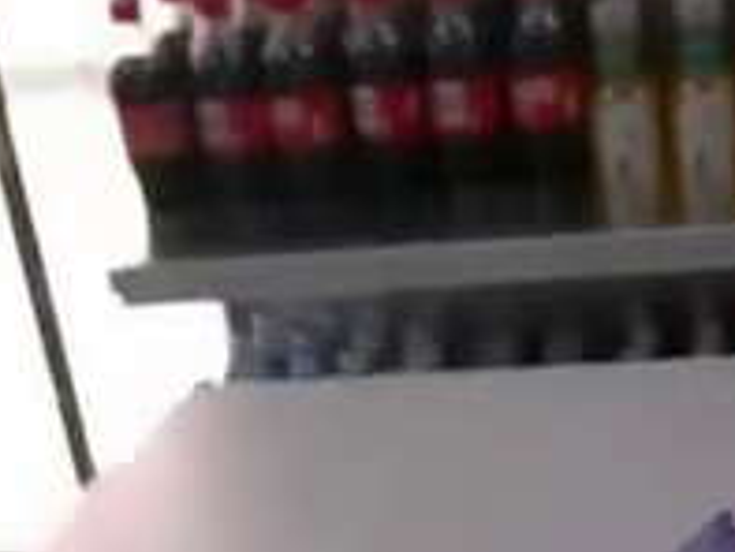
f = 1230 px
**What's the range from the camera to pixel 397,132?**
112.4 cm

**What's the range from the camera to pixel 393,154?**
113.2 cm

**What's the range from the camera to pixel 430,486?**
48.1 cm

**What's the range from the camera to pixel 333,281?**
116.1 cm

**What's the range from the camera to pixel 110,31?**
117.7 cm

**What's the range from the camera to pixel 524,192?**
112.5 cm

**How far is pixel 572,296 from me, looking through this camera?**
137.7 cm

